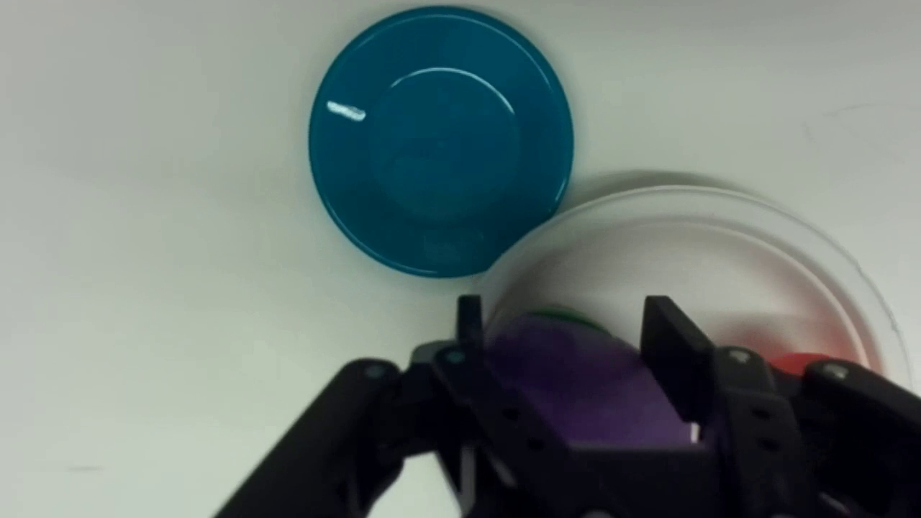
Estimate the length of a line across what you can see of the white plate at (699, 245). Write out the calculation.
Real size: about 13.9 cm
Edges: (511, 248), (880, 297)
Size in the image = sqrt((880 - 511)^2 + (297 - 248)^2) = 372 px
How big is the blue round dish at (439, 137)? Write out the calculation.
Real size: about 10.0 cm
Edges: (336, 223), (541, 54)
Size in the image = sqrt((541 - 336)^2 + (223 - 54)^2) = 266 px
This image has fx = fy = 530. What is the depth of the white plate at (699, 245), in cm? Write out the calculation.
Depth = focal length * real size / size in the image = 530 * 13.9 / 372 = 19.8 cm
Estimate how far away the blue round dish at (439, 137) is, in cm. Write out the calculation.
Depth = focal length * real size / size in the image = 530 * 10.0 / 266 = 19.9 cm
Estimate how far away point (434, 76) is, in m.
0.199
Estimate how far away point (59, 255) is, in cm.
22.1
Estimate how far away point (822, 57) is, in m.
0.198
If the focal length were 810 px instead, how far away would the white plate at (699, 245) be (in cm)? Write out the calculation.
Depth = focal length * real size / size in the image = 810 * 13.9 / 372 = 30.3 cm
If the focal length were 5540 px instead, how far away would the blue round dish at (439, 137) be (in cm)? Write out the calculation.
Depth = focal length * real size / size in the image = 5540 * 10.0 / 266 = 208.3 cm
